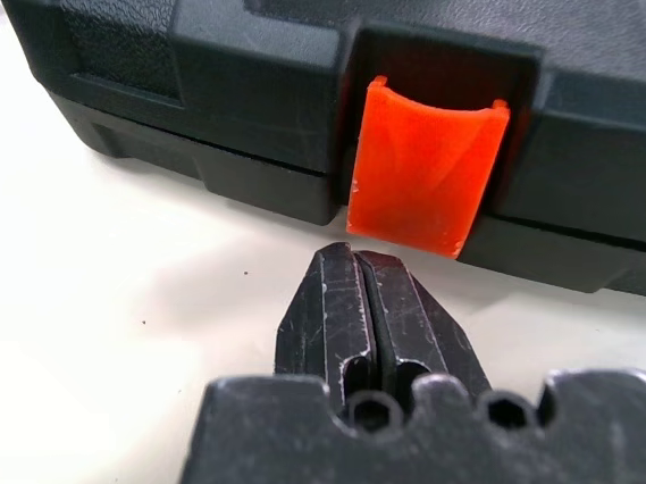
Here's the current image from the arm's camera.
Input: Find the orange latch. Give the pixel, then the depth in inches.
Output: (424, 165), 3.6 in
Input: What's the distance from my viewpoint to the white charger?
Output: No white charger in view, so I can't say.
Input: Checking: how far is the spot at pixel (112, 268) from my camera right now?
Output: 4.8 in
